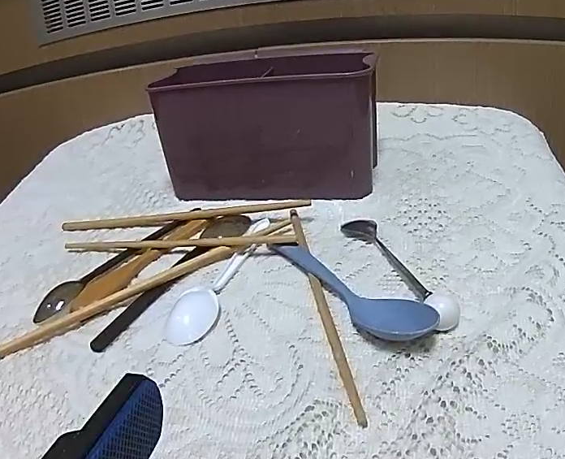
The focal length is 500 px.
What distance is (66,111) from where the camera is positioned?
64.3cm

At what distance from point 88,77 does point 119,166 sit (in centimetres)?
16.4

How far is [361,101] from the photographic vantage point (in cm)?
36.7

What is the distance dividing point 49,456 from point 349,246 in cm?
28.8

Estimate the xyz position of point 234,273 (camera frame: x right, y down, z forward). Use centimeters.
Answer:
(-3.4, 3.0, 34.7)

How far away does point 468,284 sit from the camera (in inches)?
11.69

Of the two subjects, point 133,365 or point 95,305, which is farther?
point 95,305

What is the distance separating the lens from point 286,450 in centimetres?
22.1

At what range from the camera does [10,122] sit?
670mm

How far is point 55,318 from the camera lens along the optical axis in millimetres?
328

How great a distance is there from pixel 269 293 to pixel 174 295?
68 mm

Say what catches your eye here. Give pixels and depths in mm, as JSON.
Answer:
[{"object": "blue spoon", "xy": [375, 309], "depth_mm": 284}, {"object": "white plastic spoon", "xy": [196, 313], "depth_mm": 307}, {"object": "dark maroon utensil box", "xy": [269, 129], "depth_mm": 394}, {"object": "small dark metal spoon", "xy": [382, 251], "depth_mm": 341}]

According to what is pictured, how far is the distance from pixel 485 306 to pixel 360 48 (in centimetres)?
35.6

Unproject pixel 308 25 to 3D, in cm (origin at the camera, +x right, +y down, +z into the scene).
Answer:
(2.3, -22.9, 53.0)

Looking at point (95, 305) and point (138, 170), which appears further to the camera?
point (138, 170)

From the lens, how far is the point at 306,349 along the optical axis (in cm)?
27.5

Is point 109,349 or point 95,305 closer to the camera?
point 109,349

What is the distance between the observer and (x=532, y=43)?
18.90 inches
